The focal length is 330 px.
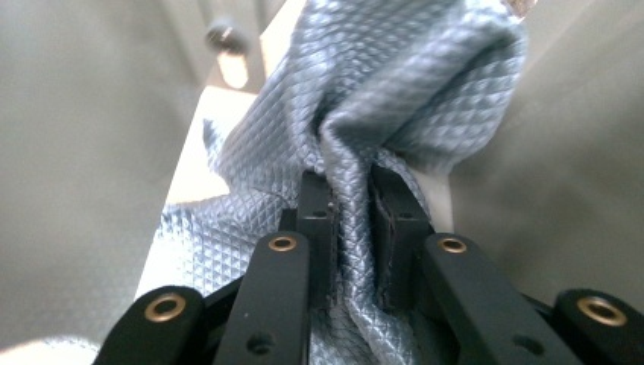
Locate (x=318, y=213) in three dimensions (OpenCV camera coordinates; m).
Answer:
(-0.001, 0.008, 0.080)

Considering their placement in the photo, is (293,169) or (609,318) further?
(293,169)

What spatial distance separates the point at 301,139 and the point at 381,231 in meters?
0.036

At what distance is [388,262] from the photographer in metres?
0.080

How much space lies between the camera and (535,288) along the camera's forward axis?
10.8cm

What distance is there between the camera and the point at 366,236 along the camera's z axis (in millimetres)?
89

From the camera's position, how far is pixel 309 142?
9.8 centimetres

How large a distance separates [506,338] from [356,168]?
55 millimetres

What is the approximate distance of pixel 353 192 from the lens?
91 millimetres

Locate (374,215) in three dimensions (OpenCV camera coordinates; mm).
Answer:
(14, 9, 89)

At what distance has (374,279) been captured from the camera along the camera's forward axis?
0.087 m

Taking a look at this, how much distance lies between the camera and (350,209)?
9.0cm

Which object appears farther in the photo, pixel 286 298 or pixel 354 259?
pixel 354 259

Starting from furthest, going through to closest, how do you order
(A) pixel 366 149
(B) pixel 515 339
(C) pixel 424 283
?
(A) pixel 366 149 > (C) pixel 424 283 > (B) pixel 515 339

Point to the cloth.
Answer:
(395,92)

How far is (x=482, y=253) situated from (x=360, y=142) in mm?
43

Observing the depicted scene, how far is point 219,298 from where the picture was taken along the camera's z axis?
6.6 centimetres

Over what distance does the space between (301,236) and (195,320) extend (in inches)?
1.09
